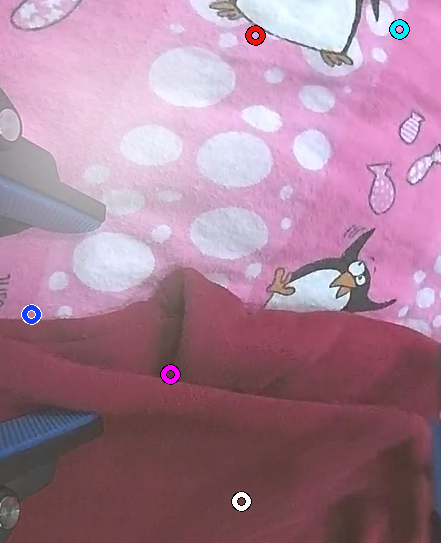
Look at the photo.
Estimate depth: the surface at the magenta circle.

129 millimeters.

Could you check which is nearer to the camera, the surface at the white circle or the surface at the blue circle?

The surface at the blue circle.

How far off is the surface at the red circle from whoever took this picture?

114 millimeters.

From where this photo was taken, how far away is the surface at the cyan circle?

129 millimeters.

